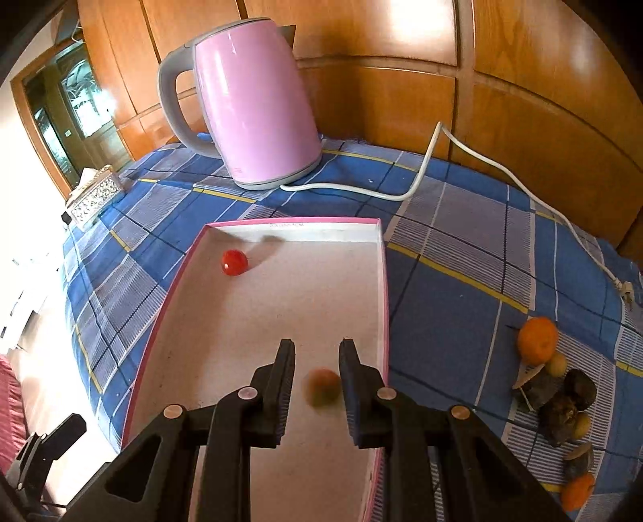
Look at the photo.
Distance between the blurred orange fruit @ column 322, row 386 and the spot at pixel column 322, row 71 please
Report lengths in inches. 18.1
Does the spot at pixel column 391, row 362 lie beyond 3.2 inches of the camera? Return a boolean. True
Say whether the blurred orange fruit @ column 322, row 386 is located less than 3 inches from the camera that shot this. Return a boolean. False
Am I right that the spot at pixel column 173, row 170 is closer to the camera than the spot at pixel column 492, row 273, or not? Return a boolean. False
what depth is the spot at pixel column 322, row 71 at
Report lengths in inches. 12.3
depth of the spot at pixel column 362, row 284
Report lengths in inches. 8.2
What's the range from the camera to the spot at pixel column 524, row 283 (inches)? 7.5
